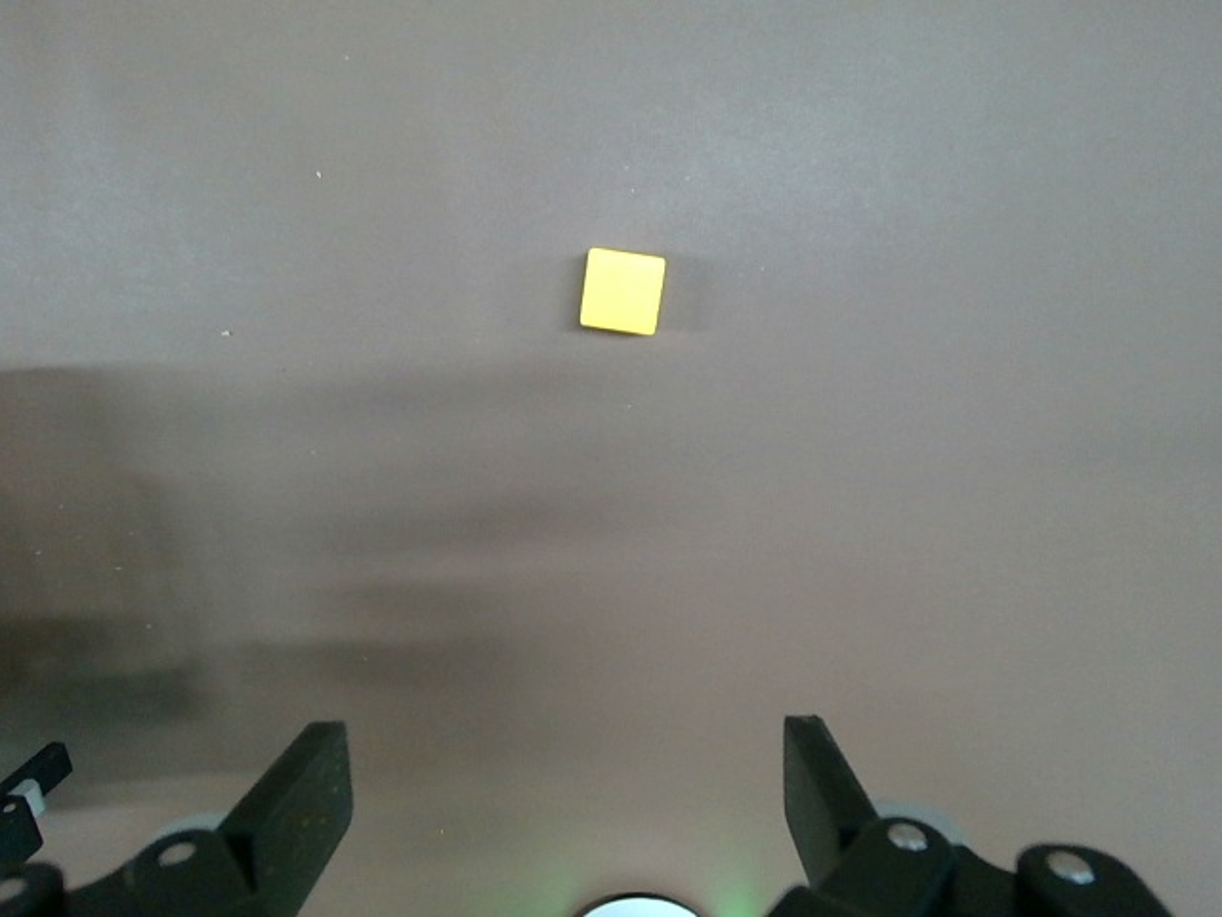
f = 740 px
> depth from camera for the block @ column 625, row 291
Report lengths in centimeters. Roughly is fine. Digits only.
49
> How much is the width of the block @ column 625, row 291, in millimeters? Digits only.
52
